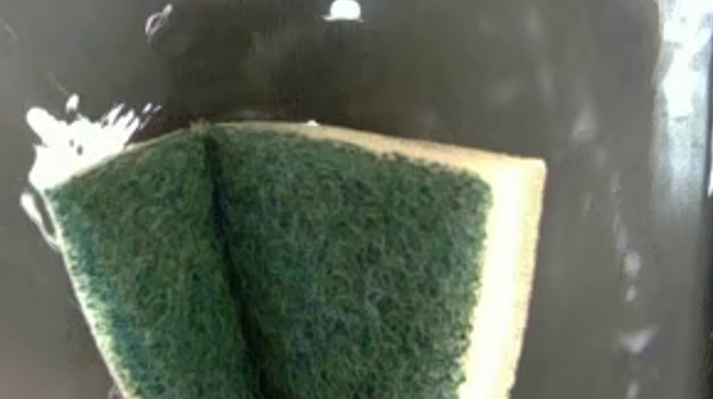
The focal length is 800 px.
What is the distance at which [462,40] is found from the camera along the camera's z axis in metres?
0.130

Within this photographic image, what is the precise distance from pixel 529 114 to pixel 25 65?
80 mm

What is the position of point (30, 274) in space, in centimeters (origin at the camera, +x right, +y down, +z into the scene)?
(-5.4, 1.2, 12.8)

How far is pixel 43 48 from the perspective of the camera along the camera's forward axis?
123 mm

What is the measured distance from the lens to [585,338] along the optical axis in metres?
0.140

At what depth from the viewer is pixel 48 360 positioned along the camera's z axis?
0.428ft

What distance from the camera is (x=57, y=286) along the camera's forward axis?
0.129 metres

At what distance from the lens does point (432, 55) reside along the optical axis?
129 millimetres

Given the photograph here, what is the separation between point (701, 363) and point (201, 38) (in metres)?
0.101

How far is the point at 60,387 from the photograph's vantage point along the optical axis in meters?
0.132

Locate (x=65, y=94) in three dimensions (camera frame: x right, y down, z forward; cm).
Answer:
(-4.6, -1.6, 12.4)

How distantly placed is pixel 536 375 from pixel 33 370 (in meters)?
0.087

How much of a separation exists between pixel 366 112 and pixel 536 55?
0.093 feet

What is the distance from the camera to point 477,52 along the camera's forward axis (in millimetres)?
130

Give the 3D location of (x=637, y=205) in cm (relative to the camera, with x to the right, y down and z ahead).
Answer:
(4.6, 0.1, 13.7)

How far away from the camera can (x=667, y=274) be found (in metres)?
0.139

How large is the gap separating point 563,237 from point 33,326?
0.295 ft
